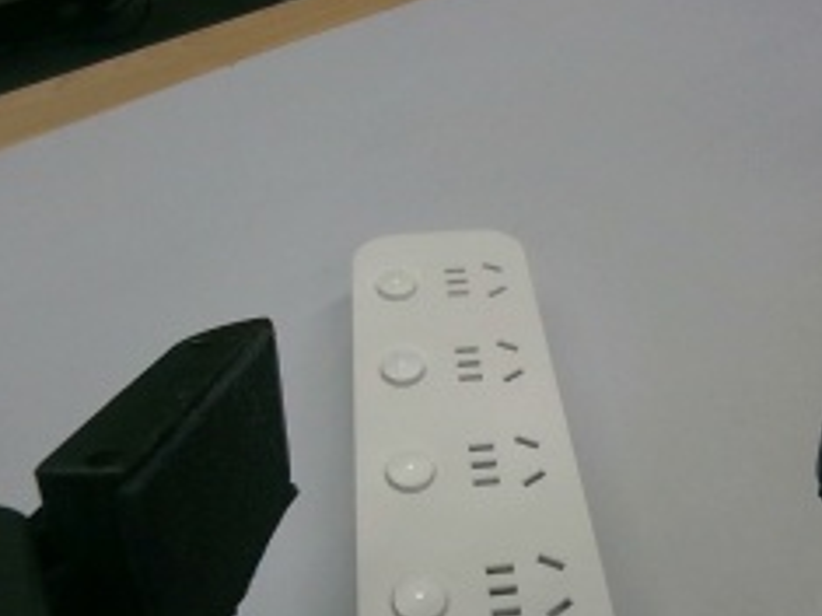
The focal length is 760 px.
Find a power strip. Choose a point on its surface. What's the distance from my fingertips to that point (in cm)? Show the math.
Where the fingertips would meet: at (571, 412), depth: about 11.2 cm
Power strip: at (480, 505), depth: about 22.2 cm
Ahead = object depth - fingertip depth = 22.2 - 11.2 = 11.0 cm
Right of the fingertips: about -1.7 cm
Down from the fingertips: about 2.9 cm
Distance = sqrt(ahead^2 + right^2 + down^2) = sqrt(11.0^2 + (-1.7)^2 + 2.9^2) = 11.5 cm
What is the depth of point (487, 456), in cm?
23.3
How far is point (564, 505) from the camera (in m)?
0.223
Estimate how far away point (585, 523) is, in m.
0.219
